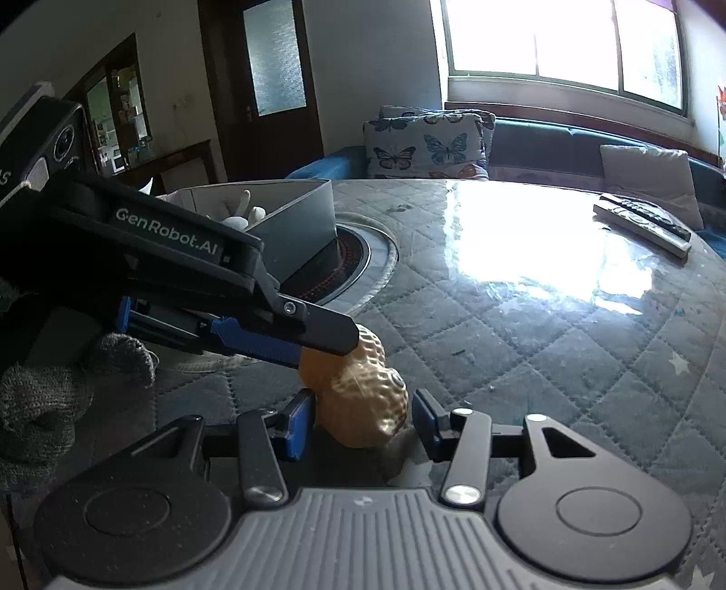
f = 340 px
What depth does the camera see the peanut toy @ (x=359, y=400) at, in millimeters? 123 millimeters.
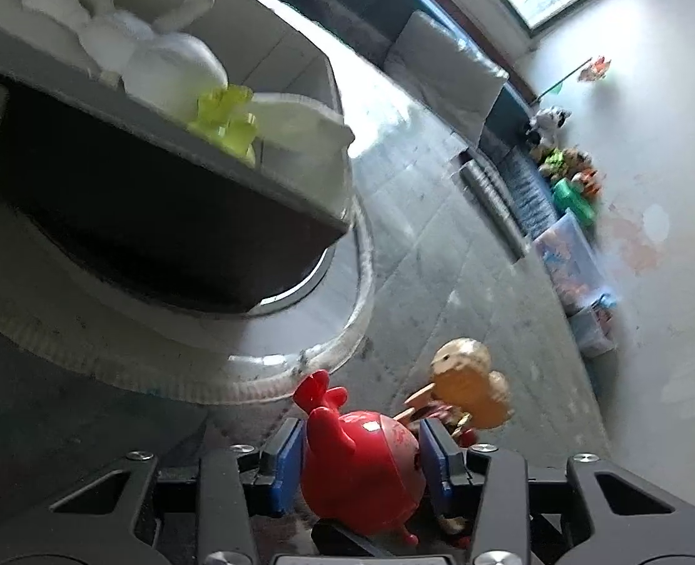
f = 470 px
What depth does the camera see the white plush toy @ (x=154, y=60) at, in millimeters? 206 millimeters.
